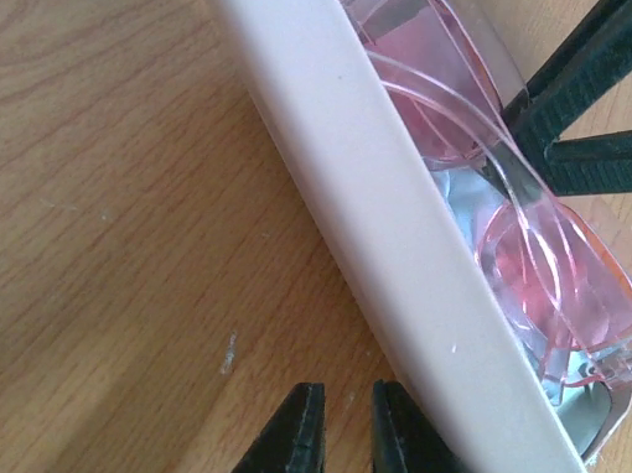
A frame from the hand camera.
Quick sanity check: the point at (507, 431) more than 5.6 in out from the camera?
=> No.
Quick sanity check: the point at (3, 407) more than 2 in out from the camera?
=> Yes.
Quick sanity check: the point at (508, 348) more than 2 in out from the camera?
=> Yes.
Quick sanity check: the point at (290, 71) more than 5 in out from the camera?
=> No.
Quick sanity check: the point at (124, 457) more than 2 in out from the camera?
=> Yes.
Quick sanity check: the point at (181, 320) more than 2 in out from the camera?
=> Yes.
